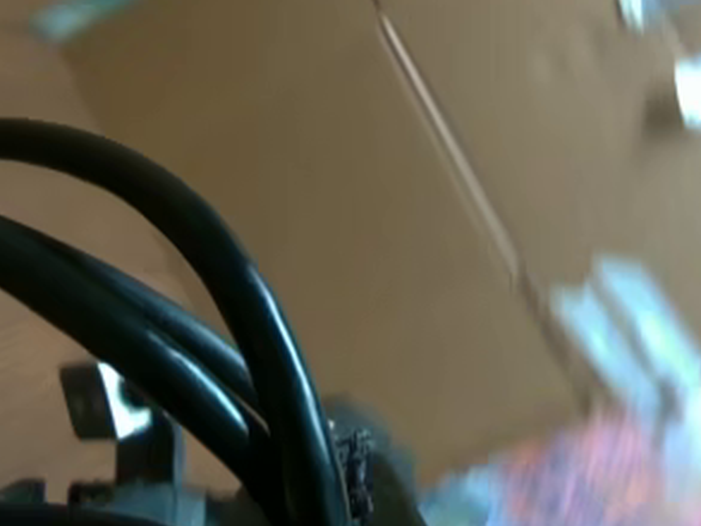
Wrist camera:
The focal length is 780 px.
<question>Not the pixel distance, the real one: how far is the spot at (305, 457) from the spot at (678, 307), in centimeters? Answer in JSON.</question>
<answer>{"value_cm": 105.5}</answer>
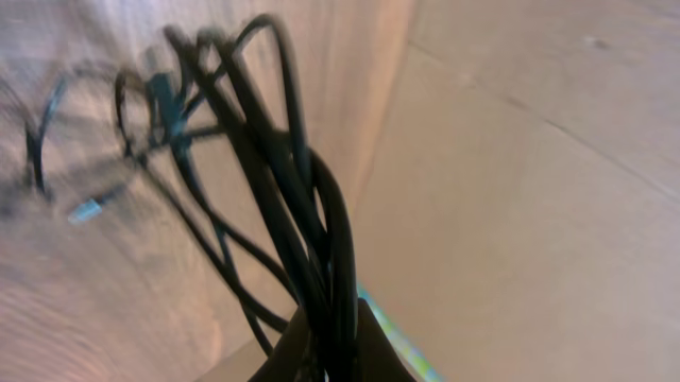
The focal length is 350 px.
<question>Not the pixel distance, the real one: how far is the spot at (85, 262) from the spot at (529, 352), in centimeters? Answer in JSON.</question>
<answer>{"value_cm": 70.1}</answer>
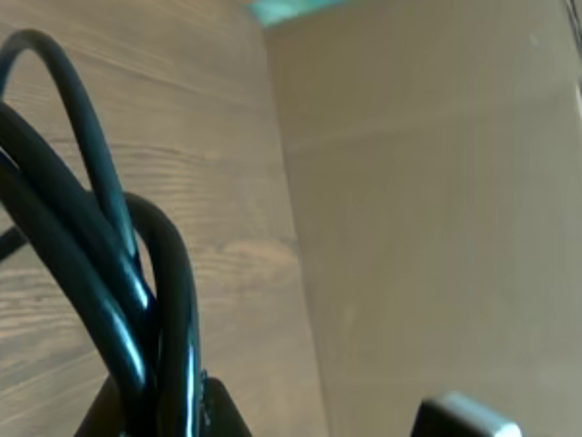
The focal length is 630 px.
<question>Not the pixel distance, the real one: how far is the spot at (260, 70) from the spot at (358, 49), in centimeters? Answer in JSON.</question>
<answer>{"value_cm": 15.8}</answer>
